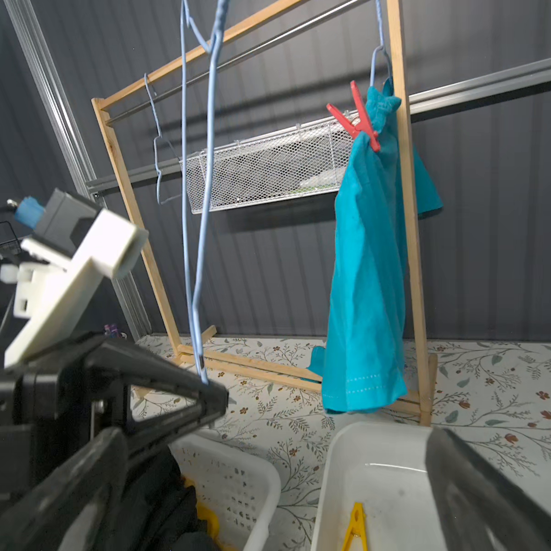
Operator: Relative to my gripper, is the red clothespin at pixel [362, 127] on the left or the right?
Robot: right
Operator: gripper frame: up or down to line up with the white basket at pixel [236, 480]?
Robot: down
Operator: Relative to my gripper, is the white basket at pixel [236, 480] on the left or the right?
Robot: left
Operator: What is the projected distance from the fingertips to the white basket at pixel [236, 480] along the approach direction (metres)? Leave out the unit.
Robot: 0.178
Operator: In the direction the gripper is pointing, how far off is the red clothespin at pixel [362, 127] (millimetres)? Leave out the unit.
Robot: 220
